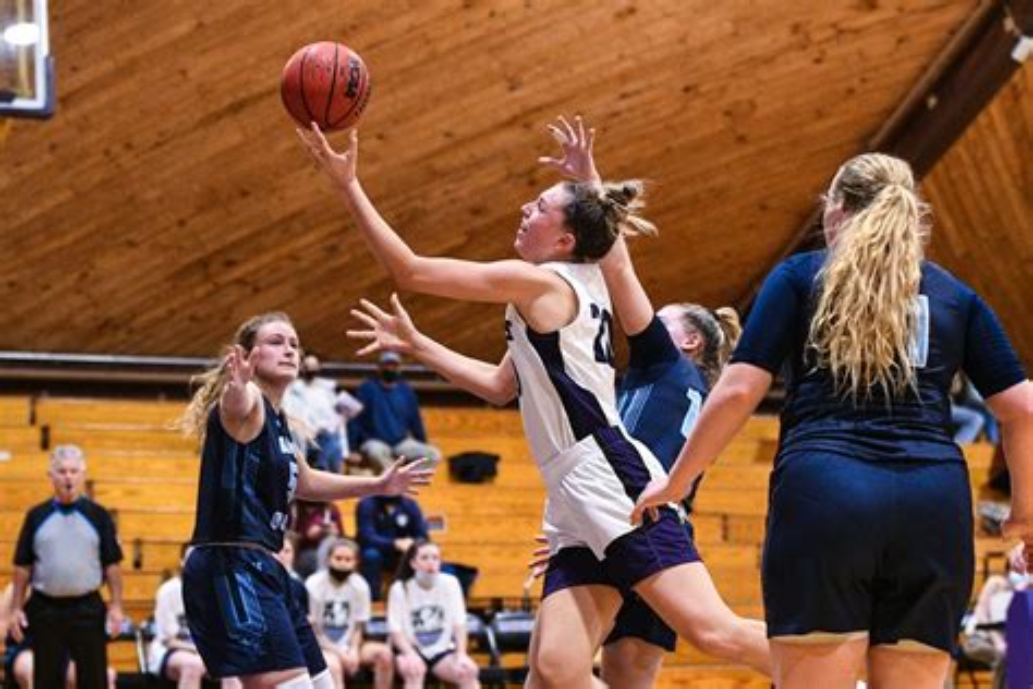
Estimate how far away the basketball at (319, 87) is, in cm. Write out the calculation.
Opposite edges: (279, 86), (370, 86)
Physical span ~ 30.5 cm
Apparent span = 370 - 279 = 91 px
Focal length ~ 1780 px
Depth = focal length * physical span / apparent span = 1780 * 30.5 / 91 = 596.6 cm
